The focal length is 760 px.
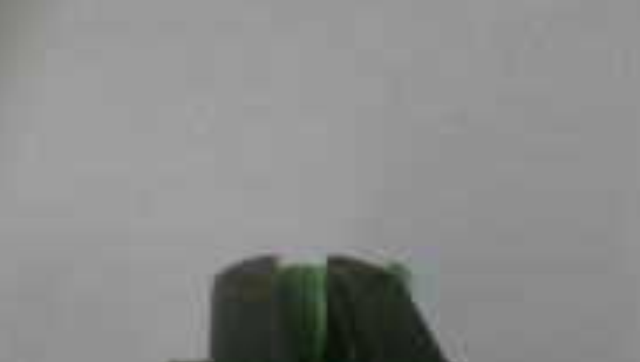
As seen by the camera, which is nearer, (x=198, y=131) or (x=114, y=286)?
(x=114, y=286)

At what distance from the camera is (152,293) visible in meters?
0.176

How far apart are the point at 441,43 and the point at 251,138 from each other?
6.5 centimetres

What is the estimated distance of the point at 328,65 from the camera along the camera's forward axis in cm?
22.0

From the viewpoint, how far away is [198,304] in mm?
177

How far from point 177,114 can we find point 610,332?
0.121 metres

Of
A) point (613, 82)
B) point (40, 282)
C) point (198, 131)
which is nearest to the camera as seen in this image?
point (40, 282)

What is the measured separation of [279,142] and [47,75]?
0.218 ft

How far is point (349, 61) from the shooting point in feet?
0.728

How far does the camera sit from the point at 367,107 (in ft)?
0.703

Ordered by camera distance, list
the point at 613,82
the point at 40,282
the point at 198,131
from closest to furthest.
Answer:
the point at 40,282, the point at 198,131, the point at 613,82

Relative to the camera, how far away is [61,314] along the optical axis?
0.558ft

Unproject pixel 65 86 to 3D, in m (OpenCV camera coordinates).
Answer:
(-0.070, -0.026, 0.204)

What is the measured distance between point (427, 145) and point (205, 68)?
2.52 inches

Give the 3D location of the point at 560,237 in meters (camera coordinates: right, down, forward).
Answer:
(0.060, 0.015, 0.201)

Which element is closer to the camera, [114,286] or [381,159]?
[114,286]

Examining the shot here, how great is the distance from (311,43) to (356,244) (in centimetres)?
6.4

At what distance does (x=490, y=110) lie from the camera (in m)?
0.220

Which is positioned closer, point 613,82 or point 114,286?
point 114,286

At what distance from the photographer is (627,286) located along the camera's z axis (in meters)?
0.196

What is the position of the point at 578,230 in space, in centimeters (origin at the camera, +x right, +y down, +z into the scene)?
(6.5, 1.3, 20.3)

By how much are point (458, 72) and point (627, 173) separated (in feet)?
0.172

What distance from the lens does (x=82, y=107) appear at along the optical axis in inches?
7.93
